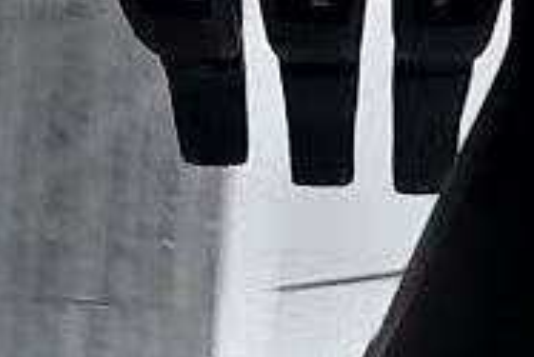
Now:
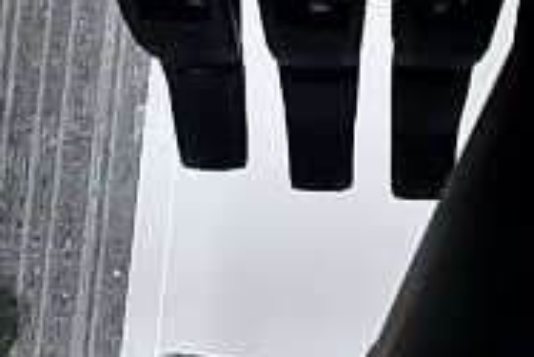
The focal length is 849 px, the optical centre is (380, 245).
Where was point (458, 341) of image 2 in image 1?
on the gripper
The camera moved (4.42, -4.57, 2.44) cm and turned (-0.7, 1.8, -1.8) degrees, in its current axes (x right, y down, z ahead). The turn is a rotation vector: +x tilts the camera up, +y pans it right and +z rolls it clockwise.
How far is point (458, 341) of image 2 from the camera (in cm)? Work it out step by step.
In image 1: it moves with the camera, so can't triangulate
Estimated depth ≈ 4.9 cm
